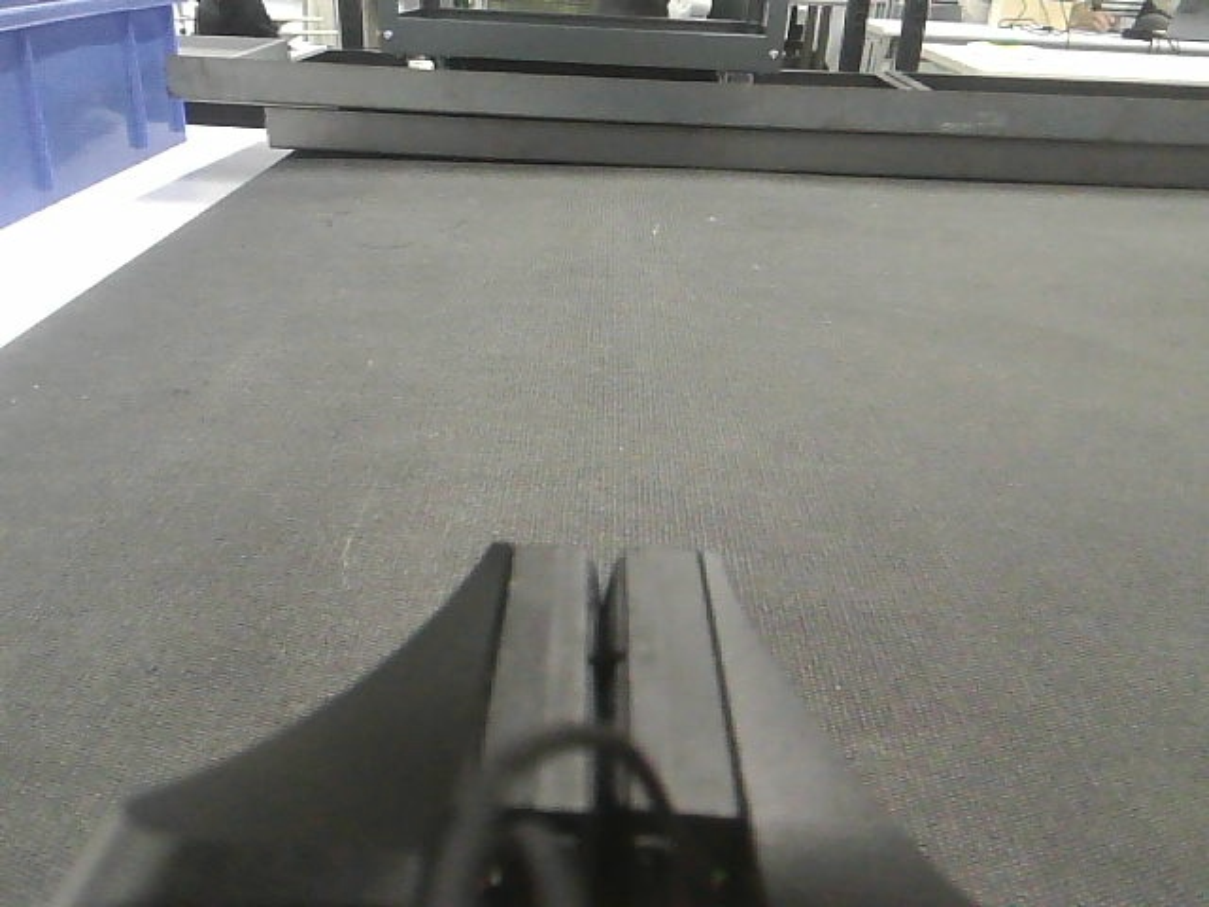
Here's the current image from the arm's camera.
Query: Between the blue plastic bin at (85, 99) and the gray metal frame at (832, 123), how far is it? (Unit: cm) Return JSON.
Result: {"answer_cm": 71.7}
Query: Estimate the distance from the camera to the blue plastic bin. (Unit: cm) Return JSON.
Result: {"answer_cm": 89.4}
